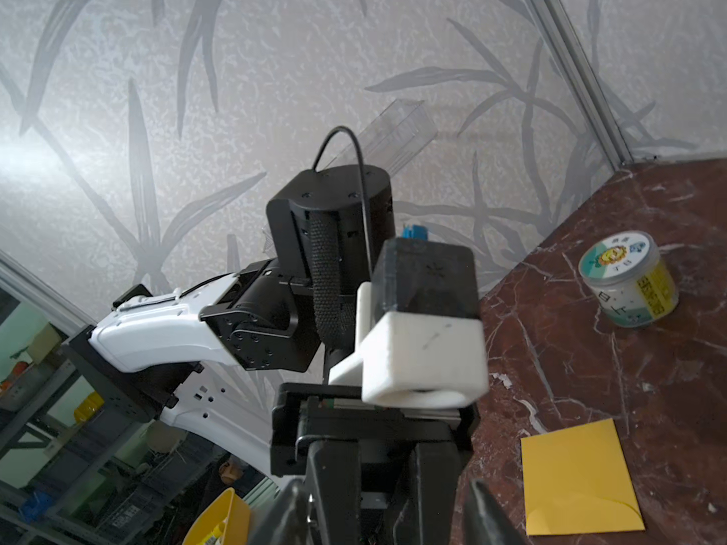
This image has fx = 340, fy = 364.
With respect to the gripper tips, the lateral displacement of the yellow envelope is 20.7cm right.
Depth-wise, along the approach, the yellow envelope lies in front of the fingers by 17.7cm.
